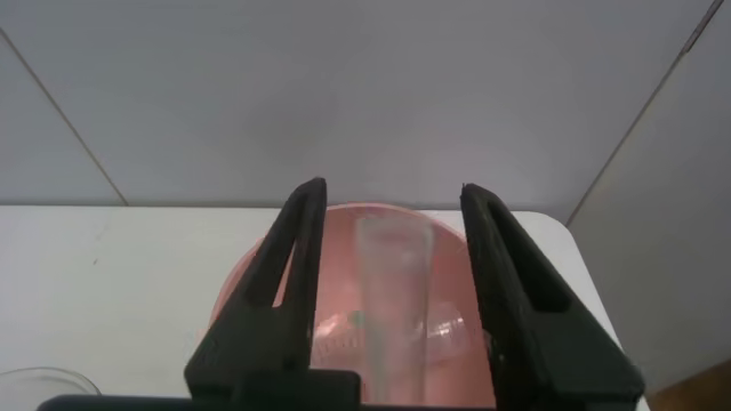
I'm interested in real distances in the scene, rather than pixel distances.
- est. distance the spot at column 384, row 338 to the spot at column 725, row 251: 376 mm
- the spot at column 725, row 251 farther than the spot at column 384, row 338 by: 137 mm
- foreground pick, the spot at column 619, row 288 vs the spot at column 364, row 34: the spot at column 364, row 34
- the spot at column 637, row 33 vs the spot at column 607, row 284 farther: the spot at column 607, row 284
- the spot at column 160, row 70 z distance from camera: 231 mm
